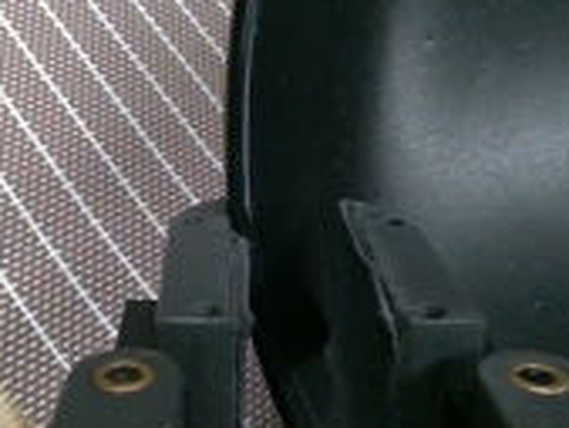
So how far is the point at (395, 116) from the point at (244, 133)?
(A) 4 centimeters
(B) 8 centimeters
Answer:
(A) 4 centimeters
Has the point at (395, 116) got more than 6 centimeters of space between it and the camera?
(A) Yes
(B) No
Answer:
(A) Yes
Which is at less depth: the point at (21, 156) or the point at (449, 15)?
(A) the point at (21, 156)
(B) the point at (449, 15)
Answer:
(B) the point at (449, 15)
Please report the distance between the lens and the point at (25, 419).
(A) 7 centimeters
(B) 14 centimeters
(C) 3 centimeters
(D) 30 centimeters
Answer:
(B) 14 centimeters
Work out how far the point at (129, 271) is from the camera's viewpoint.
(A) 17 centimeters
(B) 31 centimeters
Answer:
(A) 17 centimeters
